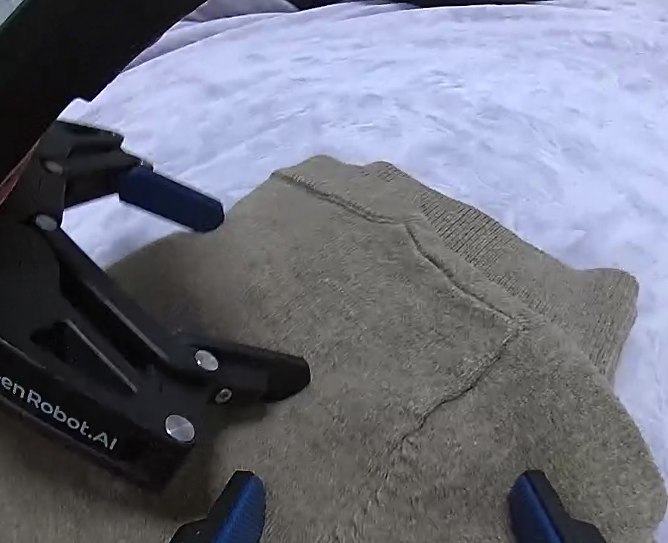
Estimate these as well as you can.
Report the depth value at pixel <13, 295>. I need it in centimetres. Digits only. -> 8.2
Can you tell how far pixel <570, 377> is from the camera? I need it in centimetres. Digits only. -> 11.2
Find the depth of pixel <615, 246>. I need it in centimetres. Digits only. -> 19.8
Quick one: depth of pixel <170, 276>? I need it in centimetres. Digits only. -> 18.1
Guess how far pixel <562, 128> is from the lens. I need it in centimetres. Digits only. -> 28.1
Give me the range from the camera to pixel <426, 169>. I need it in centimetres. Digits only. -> 26.0
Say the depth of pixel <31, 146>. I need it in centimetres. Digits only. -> 7.5
